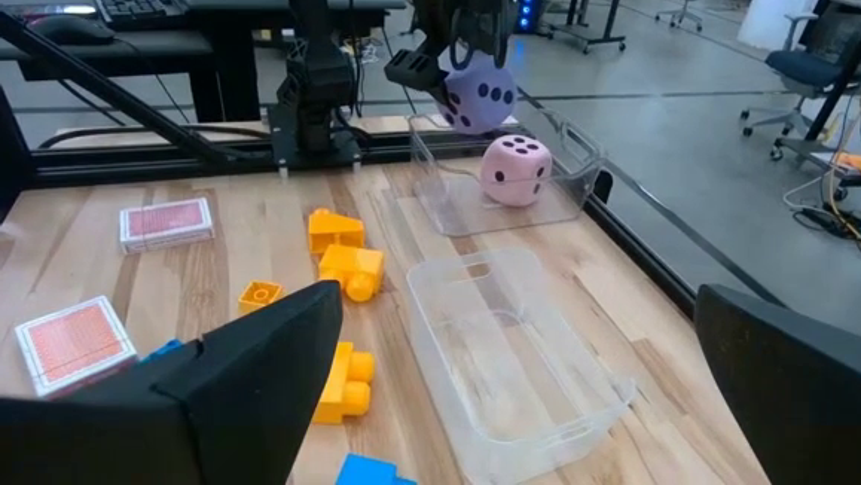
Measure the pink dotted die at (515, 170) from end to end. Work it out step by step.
Actual size ≈ 10.0 cm
Endpoints: (483, 155), (545, 184)
Size in pixels = √((545 − 483)² + (184 − 155)²) = 68 px
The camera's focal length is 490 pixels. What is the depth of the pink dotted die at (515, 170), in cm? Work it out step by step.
Depth = focal length × actual size / size in pixels = 490 × 10.0 / 68 = 72.1 cm
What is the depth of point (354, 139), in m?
0.781
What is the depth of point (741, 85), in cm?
472.8
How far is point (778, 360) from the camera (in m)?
0.082
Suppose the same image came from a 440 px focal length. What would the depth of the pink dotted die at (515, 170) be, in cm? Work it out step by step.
Depth = focal length × actual size / size in pixels = 440 × 10.0 / 68 = 64.7 cm
